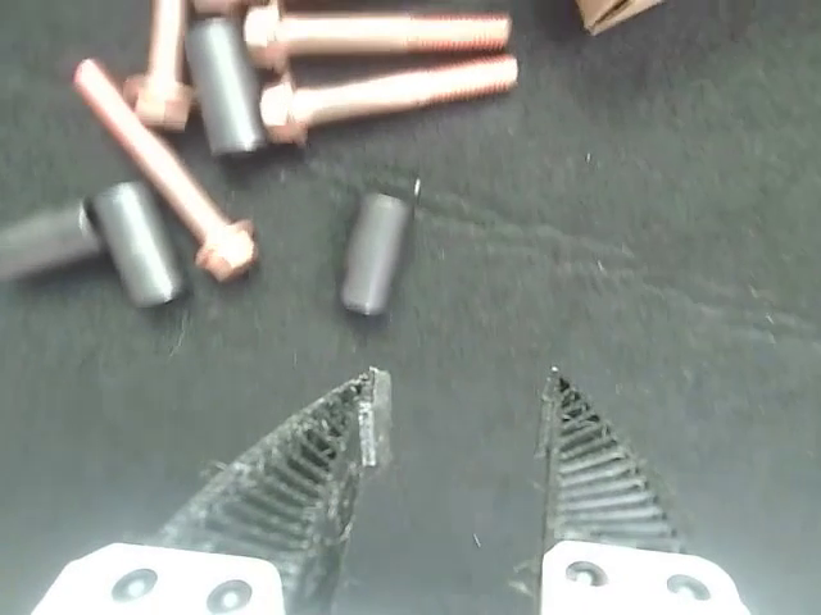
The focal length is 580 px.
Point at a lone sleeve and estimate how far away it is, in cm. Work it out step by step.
Location: (375, 251)
Edge pixels: (356, 311), (390, 194)
Apparent span = sqrt((390 - 356)^2 + (311 - 194)^2) = 122 px
Actual span: about 4.1 cm
Distance from the camera = focal length * actual span / apparent span = 580 * 4.1 / 122 = 19.5 cm
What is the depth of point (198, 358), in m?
0.21
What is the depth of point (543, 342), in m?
0.20
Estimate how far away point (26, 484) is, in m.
0.22
